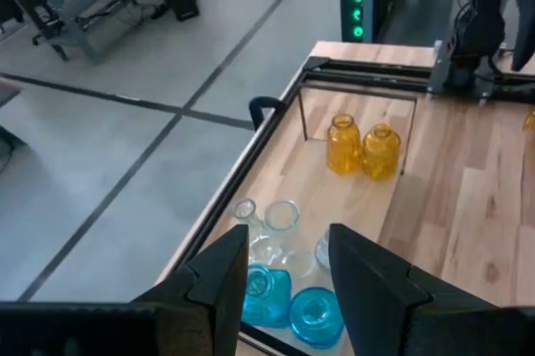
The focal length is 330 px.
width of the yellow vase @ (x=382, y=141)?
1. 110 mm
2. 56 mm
2
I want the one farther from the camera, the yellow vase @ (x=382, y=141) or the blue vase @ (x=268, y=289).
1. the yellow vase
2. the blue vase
1
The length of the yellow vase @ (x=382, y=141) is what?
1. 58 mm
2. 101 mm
2
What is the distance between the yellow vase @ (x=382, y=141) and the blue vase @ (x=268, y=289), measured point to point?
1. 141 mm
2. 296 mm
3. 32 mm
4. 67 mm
2
